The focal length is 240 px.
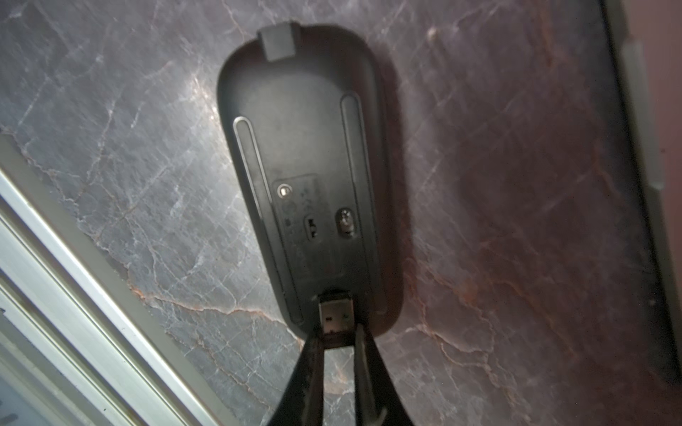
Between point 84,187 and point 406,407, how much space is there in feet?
0.634

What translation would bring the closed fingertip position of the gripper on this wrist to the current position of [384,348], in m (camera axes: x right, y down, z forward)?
(0.024, 0.018, 0.030)

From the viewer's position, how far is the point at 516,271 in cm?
11.1

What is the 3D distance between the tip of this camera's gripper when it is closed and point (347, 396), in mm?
63

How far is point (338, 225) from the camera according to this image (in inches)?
3.16

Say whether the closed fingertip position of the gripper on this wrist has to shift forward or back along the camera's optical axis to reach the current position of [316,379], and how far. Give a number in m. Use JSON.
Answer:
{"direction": "back", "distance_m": 0.024}

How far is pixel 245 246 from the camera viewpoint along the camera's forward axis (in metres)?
0.113

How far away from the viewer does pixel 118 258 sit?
0.117 metres

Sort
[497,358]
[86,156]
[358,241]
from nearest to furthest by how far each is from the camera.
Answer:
[358,241] → [86,156] → [497,358]

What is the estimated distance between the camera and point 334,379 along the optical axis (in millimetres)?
132

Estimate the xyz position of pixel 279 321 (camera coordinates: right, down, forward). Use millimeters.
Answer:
(-30, 55, 123)

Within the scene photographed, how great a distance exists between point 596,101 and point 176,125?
0.549ft

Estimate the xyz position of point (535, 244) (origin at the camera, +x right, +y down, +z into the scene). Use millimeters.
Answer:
(90, 16, 108)

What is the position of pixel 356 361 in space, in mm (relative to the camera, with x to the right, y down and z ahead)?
(6, 46, 77)

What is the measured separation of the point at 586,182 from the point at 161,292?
7.91 inches

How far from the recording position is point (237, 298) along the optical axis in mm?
120

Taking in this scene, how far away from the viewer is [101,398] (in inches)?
5.50

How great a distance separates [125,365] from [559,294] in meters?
0.230

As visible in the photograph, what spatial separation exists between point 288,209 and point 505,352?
132mm

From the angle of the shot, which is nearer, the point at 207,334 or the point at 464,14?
the point at 464,14

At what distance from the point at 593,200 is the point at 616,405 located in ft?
0.378

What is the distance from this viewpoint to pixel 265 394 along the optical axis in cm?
13.6

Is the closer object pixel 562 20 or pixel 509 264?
pixel 562 20

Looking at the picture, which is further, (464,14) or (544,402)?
(544,402)

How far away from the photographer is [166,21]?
0.294 ft

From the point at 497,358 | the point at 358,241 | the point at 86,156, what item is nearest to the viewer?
the point at 358,241

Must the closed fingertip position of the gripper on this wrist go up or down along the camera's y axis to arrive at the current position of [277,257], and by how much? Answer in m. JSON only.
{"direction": "up", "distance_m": 0.034}
